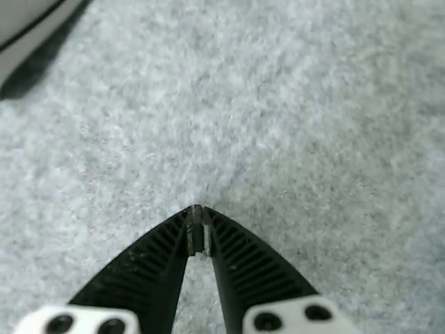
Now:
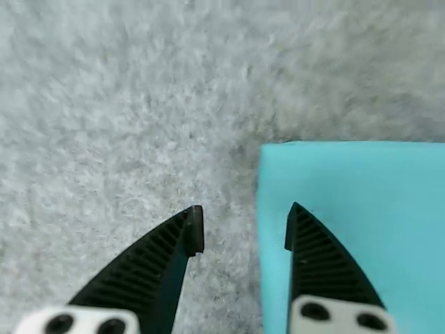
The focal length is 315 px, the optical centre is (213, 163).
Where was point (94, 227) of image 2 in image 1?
[333, 123]
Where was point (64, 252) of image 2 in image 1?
[283, 146]
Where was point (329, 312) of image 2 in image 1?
on the gripper
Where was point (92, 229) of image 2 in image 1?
[330, 125]
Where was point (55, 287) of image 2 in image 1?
[251, 189]
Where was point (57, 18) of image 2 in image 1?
out of view
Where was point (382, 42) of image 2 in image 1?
out of view
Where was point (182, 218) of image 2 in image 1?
on the gripper
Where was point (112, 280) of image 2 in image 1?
on the gripper
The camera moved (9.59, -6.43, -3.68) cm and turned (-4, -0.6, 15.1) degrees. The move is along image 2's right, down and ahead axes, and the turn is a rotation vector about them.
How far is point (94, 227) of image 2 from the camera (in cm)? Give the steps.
Match in image 1: (333, 123)
Lens distortion: small
Corrected for the turn = (333, 123) rotated by (4, 0.6, -15.1) degrees = (321, 69)
Shift in x = 321 - 94 = 227 px
Pixels from centre = 321 - 213 = 108 px
Depth = (focal length * move right - pixels from centre * move ahead) / shift = (315 * 9.59 - 108 * (-3.68)) / 227 = (3020.85 - (-397.44)) / 227 = 3418.29 / 227 = 15.1 cm
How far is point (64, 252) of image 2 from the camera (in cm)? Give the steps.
Match in image 1: (283, 146)
Lens distortion: small
Corrected for the turn = (283, 146) rotated by (4, 0.6, -15.1) degrees = (277, 106)
Shift in x = 277 - 64 = 213 px
Pixels from centre = 277 - 213 = 64 px
Depth = (focal length * move right - pixels from centre * move ahead) / shift = (315 * 9.59 - 64 * (-3.68)) / 213 = (3020.85 - (-235.52)) / 213 = 3256.37 / 213 = 15.3 cm
